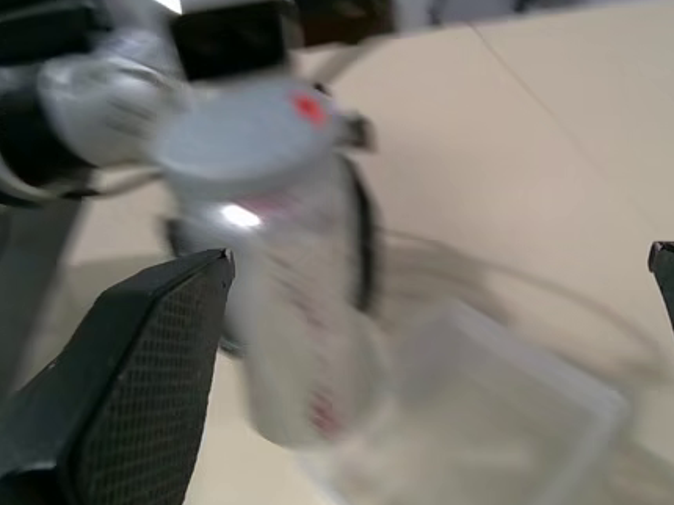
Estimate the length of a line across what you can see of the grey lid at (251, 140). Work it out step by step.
Actual span ≈ 4.7 cm
Endpoints: (162, 170), (336, 112)
Span in pixels = √((336 - 162)² + (170 - 112)²) = 183 px
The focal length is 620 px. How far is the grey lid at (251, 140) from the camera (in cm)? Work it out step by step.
Depth = focal length · actual span / span in pixels = 620 · 4.7 / 183 = 15.9 cm
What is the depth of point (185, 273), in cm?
8.4
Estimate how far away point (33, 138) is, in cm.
29.6
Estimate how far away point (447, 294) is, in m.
0.371
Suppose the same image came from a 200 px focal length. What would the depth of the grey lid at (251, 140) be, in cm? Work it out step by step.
Depth = focal length · actual span / span in pixels = 200 · 4.7 / 183 = 5.1 cm
